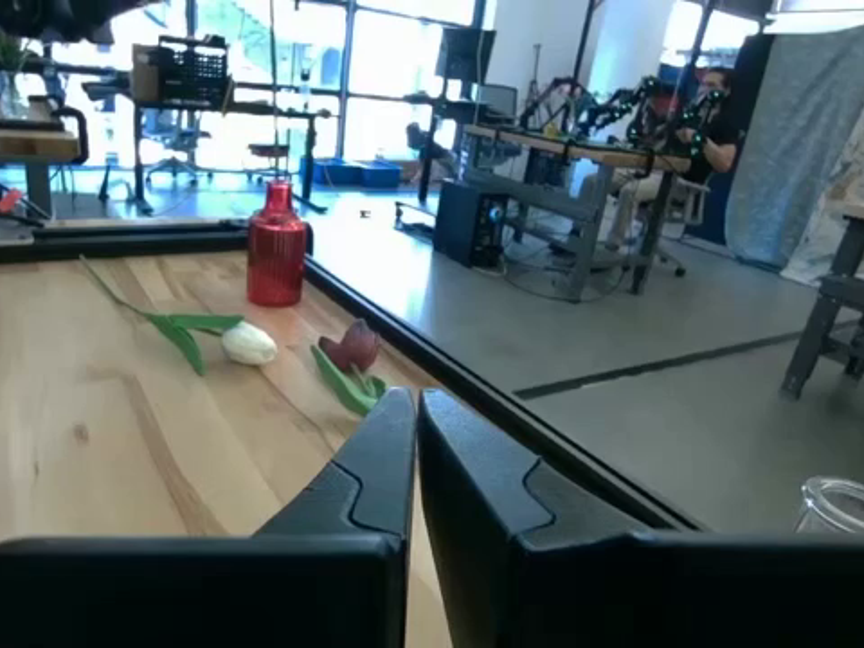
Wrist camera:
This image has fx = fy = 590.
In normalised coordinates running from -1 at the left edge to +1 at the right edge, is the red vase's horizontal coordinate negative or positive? negative
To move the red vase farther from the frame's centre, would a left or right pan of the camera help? right
